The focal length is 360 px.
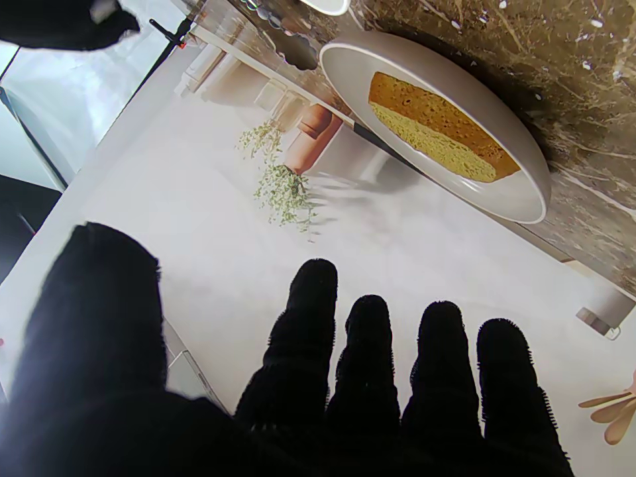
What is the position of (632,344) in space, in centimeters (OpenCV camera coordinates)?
(48.3, 16.3, 51.9)

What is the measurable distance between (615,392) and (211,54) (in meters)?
1.251

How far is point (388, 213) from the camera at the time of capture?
0.743 m

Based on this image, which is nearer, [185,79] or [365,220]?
[365,220]

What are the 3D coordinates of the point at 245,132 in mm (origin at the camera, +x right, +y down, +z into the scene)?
(-187, -278, 965)

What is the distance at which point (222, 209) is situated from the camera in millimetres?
936

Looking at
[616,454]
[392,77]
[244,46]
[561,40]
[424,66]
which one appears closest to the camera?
[561,40]

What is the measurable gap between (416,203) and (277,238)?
12.73 inches

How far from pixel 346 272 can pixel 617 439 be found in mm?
514

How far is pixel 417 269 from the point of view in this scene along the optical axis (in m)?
0.692

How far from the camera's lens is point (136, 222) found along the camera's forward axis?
1.055m

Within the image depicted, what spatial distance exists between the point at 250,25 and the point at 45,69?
6.378 ft

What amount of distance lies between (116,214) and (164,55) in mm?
565

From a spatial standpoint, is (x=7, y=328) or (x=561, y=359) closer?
(x=561, y=359)

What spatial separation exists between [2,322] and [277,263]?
3.298 ft

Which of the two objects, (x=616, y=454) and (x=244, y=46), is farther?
(x=244, y=46)

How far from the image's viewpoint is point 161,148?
1096 mm

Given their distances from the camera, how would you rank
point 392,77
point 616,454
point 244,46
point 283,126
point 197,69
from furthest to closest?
point 197,69, point 283,126, point 244,46, point 616,454, point 392,77

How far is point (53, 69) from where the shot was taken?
1881 mm

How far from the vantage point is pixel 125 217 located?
1.083 meters

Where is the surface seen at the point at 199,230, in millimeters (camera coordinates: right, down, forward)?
(-304, -21, 953)

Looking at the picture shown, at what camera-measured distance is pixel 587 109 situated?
206mm

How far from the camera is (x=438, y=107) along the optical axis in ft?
0.970
